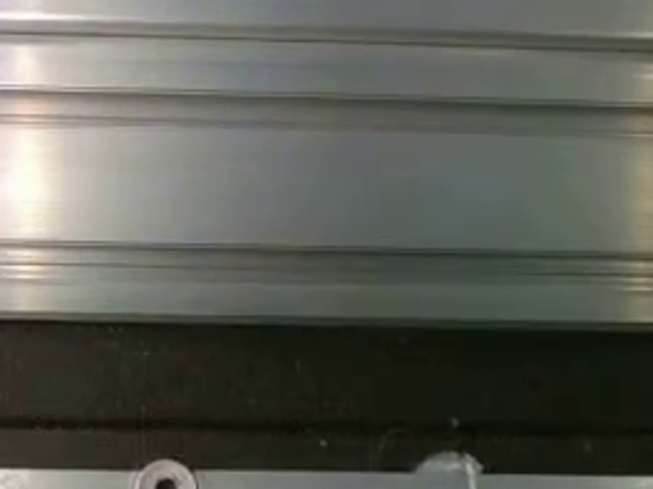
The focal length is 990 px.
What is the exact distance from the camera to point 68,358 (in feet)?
0.256

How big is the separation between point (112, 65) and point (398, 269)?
0.090 m

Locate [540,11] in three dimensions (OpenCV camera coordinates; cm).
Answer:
(5.6, -6.2, 26.0)

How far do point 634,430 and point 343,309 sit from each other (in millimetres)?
170

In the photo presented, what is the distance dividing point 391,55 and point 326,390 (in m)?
0.188

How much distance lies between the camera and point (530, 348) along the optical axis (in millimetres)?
81

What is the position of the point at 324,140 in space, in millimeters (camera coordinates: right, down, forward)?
(-1, -27, 255)

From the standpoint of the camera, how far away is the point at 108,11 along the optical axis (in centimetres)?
25.6

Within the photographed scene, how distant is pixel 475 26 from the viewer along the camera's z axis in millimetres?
259

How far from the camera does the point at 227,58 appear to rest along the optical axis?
25.5 cm

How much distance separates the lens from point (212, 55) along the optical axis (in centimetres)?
25.5

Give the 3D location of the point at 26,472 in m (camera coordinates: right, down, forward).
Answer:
(-0.024, 0.018, 0.079)

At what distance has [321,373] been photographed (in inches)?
3.14

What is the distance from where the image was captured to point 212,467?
80 millimetres

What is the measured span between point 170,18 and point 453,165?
8.3cm

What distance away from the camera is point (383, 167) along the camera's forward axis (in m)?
0.255
